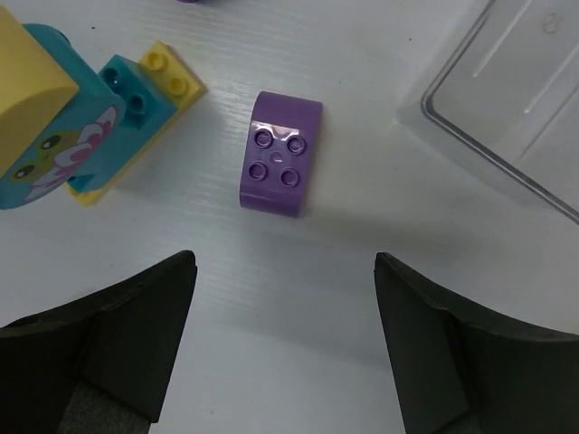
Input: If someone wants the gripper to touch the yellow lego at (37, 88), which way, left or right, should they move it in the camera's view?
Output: Left
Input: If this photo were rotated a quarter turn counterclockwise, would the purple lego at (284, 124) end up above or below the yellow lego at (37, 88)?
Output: Above
